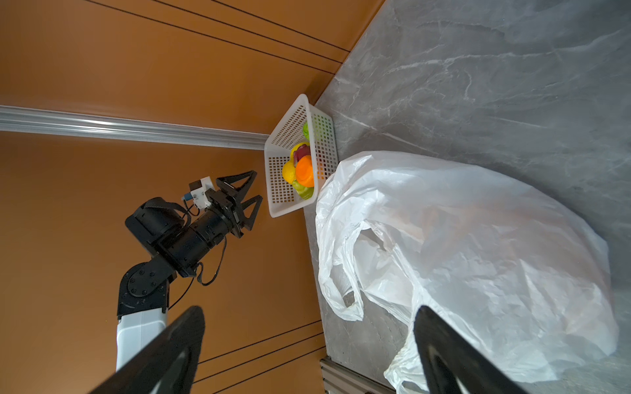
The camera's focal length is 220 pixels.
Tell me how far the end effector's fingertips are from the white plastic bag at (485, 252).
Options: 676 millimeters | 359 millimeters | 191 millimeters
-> 191 millimeters
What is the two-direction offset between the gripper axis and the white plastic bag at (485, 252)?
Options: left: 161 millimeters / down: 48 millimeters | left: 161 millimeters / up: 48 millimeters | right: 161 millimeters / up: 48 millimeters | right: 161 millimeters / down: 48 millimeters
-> right: 161 millimeters / down: 48 millimeters
